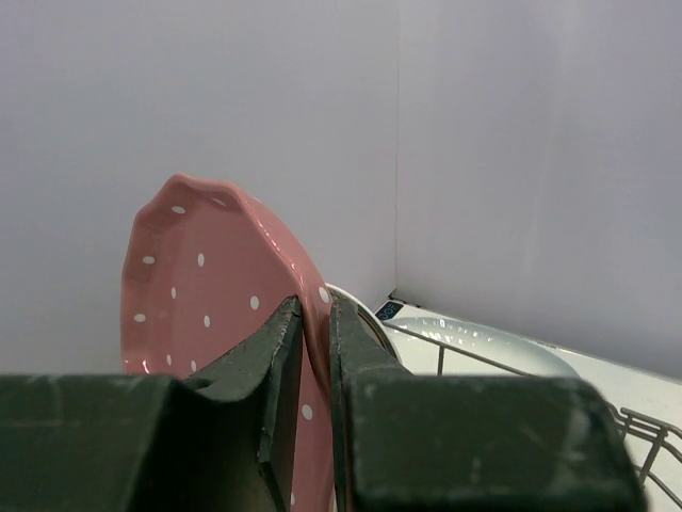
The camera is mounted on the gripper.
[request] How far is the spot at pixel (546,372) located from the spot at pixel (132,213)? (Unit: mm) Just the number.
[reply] 578
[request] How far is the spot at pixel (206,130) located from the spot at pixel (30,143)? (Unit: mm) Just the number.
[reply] 157
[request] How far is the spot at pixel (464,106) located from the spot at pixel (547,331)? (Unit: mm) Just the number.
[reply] 408
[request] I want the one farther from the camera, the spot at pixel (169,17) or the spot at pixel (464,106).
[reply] spot at pixel (464,106)
